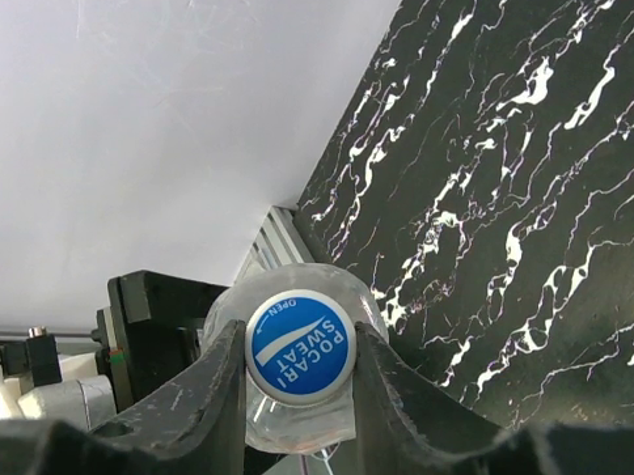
Input: farther from camera: the surface at (30, 0) or the surface at (343, 59)? Answer in JSON.
Output: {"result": "surface at (343, 59)"}
Input: Estimate how far from the lens the surface at (229, 50) is. In cm, please. Answer in JSON.
Output: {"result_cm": 61.8}
Input: In three-dimensional space, how far apart are the surface at (30, 0) and the surface at (207, 5) (cm)? Answer in JSON.
Output: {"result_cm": 17.6}
Input: Distance of the surface at (207, 5) from the lens (cm)? Answer in JSON.
Output: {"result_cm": 57.9}
